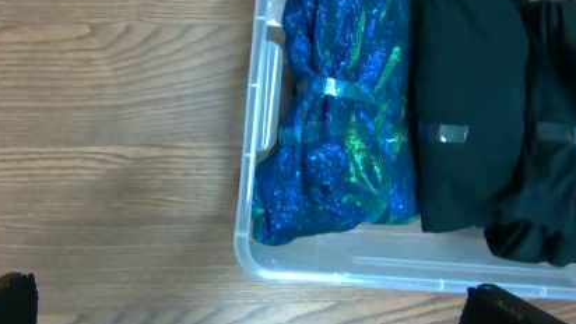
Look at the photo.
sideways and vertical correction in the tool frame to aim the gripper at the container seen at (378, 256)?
12.4 centimetres right, then 23.4 centimetres down.
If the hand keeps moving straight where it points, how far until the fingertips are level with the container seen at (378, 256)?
About 28.8 centimetres.
